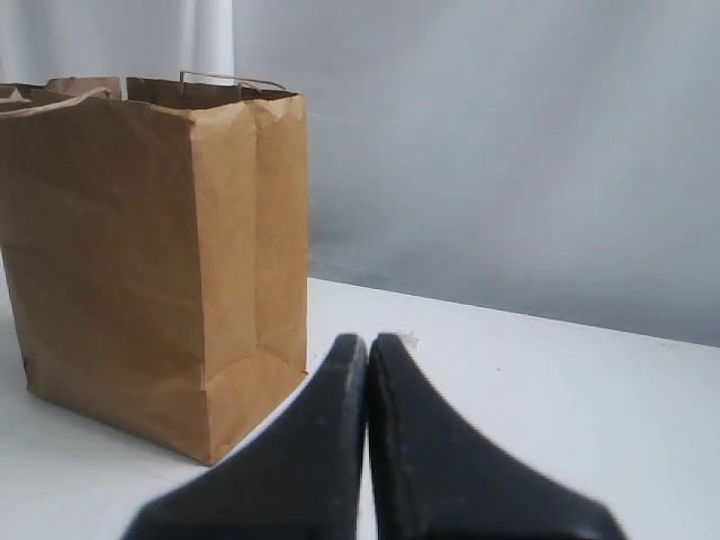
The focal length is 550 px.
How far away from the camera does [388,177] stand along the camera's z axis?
0.836m

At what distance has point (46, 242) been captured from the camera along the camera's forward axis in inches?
16.63

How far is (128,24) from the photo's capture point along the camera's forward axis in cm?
86.1

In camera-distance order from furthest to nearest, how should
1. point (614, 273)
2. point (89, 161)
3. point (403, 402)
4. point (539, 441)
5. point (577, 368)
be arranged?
1. point (614, 273)
2. point (577, 368)
3. point (539, 441)
4. point (89, 161)
5. point (403, 402)

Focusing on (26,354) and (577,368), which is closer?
(26,354)

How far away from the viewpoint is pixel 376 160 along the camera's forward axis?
835mm

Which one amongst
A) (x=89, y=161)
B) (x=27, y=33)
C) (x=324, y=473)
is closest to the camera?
(x=324, y=473)

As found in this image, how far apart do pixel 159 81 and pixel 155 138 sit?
0.208m

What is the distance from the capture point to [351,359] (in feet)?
0.336

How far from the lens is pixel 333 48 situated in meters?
0.807

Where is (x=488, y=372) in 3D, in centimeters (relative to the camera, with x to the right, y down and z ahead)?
(13.3, 12.9, 57.0)

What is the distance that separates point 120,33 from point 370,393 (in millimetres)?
926

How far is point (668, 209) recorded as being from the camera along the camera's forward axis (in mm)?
704

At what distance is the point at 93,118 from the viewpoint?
0.360 metres

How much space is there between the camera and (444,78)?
2.490ft

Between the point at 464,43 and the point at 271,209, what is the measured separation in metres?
0.436

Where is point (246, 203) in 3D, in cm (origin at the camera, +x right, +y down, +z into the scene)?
(-8.2, -3.2, 40.7)

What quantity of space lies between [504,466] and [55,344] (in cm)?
47.9

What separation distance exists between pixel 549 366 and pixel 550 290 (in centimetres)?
22.4

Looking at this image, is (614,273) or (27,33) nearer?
(614,273)

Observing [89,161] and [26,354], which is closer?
[89,161]

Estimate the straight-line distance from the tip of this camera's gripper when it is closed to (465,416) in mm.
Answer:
409

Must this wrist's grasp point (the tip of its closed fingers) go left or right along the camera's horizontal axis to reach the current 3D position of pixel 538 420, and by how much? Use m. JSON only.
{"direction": "right", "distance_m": 0.160}

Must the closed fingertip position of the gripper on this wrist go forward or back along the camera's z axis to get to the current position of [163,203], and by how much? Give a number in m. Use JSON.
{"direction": "forward", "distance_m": 0.245}

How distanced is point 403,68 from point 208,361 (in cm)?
53.0

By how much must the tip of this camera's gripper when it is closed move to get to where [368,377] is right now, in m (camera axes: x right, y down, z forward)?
(0.000, -0.010, -0.020)

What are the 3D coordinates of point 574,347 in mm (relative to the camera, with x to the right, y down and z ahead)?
(244, 113, 631)
